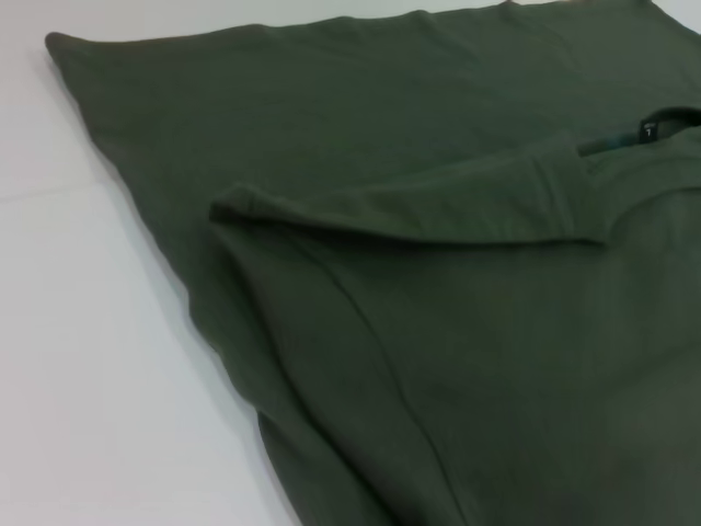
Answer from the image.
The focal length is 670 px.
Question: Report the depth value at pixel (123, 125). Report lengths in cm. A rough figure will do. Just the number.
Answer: 36

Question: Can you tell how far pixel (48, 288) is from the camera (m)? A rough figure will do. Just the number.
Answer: 0.28

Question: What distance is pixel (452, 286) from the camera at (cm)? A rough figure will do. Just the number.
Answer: 31

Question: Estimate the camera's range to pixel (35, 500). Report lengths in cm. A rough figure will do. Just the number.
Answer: 22

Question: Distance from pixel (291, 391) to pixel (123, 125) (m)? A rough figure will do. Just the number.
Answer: 0.19

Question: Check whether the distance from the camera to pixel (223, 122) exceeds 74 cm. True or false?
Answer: false

